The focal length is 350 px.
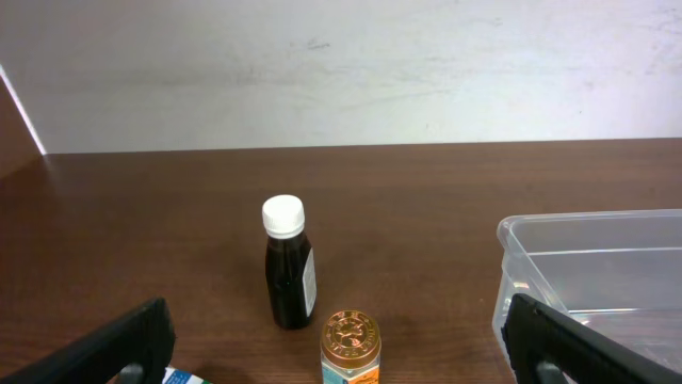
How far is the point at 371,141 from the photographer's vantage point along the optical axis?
24.20 inches

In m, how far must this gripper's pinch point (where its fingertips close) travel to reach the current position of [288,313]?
0.20

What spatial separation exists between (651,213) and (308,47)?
0.47m

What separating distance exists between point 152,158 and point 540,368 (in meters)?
0.65

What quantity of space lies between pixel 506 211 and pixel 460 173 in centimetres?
10.7

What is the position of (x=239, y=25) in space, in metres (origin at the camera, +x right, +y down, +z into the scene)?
(-0.155, -0.253, 0.519)

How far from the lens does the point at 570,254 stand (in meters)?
0.27

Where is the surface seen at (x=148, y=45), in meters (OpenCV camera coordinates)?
(-0.300, -0.229, 0.533)

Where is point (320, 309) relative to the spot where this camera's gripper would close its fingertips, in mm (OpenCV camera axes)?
(-18, 71, 216)

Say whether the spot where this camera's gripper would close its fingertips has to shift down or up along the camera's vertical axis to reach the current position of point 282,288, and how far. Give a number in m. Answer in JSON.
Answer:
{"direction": "down", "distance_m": 0.040}

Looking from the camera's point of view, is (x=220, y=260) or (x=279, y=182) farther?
(x=279, y=182)

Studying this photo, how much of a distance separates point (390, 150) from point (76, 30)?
20.70 inches

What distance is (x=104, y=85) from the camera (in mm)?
563

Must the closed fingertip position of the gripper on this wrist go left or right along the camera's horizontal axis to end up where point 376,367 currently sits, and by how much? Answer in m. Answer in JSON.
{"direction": "right", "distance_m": 0.024}

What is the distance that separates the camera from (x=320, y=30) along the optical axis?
0.52m

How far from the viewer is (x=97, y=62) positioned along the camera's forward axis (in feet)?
1.79

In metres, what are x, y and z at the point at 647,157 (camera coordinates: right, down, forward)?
(0.495, -0.057, 0.554)

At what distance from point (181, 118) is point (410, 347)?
0.52 m

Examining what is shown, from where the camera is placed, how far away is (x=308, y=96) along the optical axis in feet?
1.88

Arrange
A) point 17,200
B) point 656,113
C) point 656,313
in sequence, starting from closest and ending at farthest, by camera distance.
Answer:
point 656,313 < point 17,200 < point 656,113

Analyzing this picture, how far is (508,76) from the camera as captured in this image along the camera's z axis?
560mm

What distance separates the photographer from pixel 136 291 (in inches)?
13.18

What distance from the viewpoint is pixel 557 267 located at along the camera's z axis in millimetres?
272

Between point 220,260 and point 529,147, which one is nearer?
point 220,260

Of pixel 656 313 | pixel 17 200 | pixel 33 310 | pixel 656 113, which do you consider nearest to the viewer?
pixel 656 313

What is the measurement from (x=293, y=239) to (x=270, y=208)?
1.11 inches

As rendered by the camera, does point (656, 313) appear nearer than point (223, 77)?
Yes
